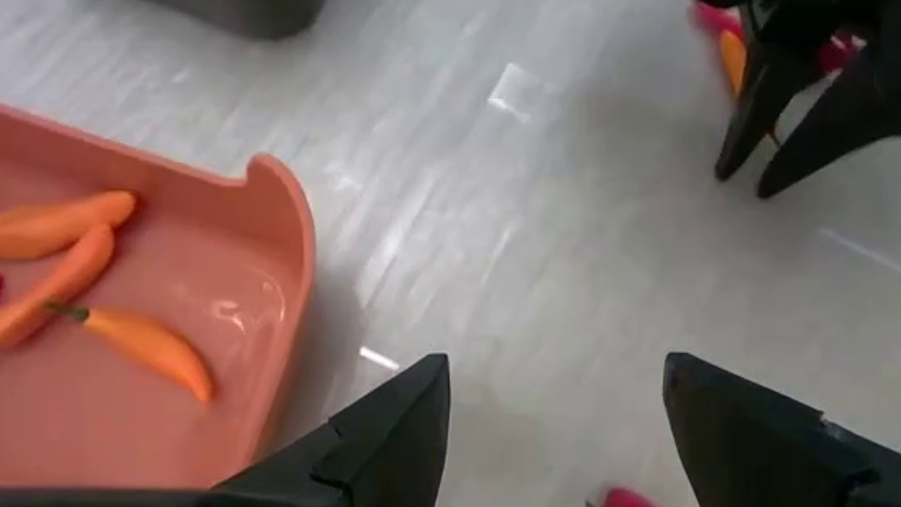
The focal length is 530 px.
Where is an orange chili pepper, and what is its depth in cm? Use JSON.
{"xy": [151, 345], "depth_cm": 19.5}
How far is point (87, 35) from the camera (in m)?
0.224
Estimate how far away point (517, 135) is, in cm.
24.9
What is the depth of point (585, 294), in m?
0.241
